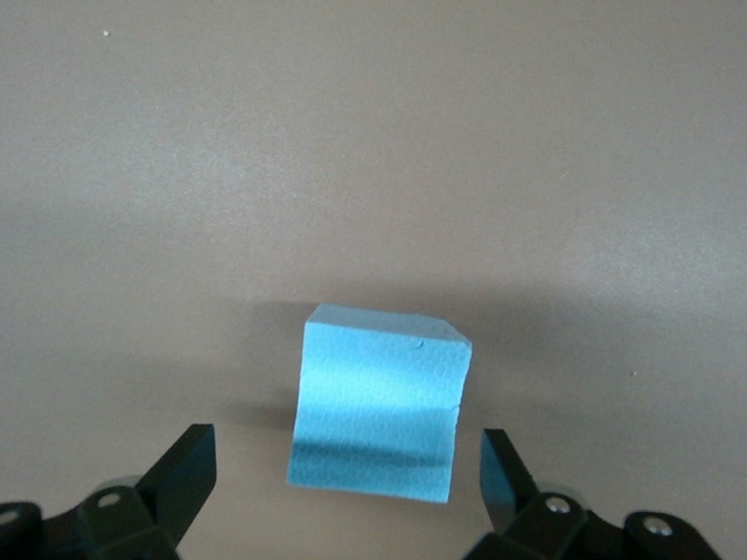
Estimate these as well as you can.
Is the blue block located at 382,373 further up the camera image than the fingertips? yes
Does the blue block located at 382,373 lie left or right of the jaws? right
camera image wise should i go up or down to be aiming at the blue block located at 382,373 up
